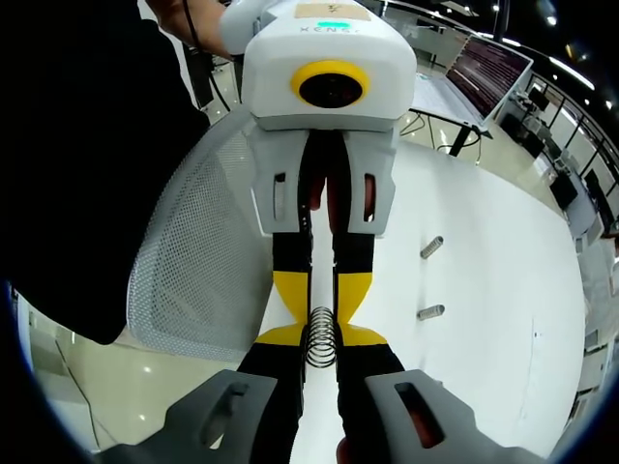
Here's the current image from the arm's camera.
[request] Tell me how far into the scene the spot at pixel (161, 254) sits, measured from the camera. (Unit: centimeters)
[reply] 16.4 cm
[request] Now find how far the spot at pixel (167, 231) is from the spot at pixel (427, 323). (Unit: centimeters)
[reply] 36.3 cm
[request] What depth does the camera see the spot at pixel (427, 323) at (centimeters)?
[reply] 25.8 cm
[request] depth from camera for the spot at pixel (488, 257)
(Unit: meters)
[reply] 0.312 m
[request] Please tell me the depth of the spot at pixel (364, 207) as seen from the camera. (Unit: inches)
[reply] 4.4 in
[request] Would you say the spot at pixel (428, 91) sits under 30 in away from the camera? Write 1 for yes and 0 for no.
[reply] 1
